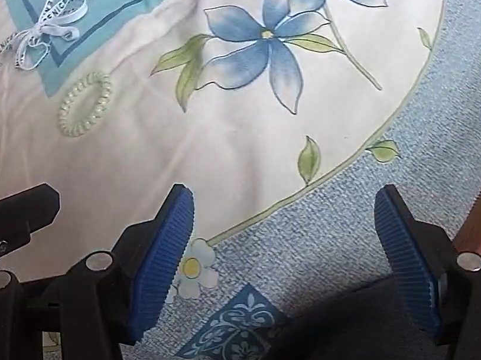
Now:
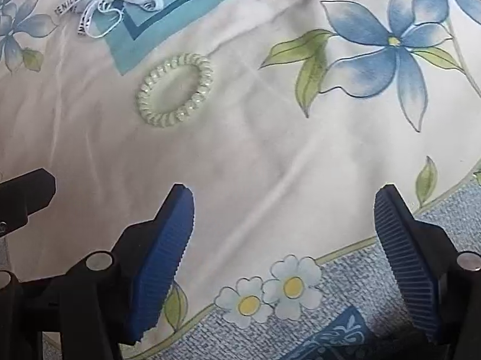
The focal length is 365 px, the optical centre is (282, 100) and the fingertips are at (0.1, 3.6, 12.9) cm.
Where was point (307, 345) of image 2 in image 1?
[218, 325]
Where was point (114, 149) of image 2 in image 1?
[42, 162]
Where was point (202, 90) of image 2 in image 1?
[103, 101]
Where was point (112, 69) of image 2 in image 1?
[42, 95]
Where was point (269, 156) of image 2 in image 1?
[155, 149]
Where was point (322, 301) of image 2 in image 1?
[220, 280]
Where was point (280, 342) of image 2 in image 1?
[188, 321]
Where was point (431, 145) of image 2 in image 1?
[310, 125]
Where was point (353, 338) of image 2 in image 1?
[260, 318]
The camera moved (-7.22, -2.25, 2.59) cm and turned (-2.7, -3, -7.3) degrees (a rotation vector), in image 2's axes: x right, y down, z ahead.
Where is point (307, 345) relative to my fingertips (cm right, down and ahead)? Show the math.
Same point in image 1: (218, 325)
Lens distortion: too large to triangulate
Depth by eye ~ 20.6 cm
Right of the camera ~ 1.7 cm
Down from the camera ~ 16.7 cm
From the fingertips = (right, down, depth) - fingertips = (1.7, 16.7, 20.6) - (0.1, 3.6, 12.9) = (1.6, 13.1, 7.7) cm
If I closed now, would that point be between the fingertips? no
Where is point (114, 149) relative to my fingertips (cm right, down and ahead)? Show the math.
Same point in image 1: (42, 162)
Lens distortion: too large to triangulate
Depth by eye ~ 24.8 cm
Right of the camera ~ -12.4 cm
Down from the camera ~ 3.7 cm
From the fingertips = (right, down, depth) - fingertips = (-12.4, 3.7, 24.8) - (0.1, 3.6, 12.9) = (-12.5, 0.1, 11.9) cm
If I closed now, would that point be between the fingertips? no
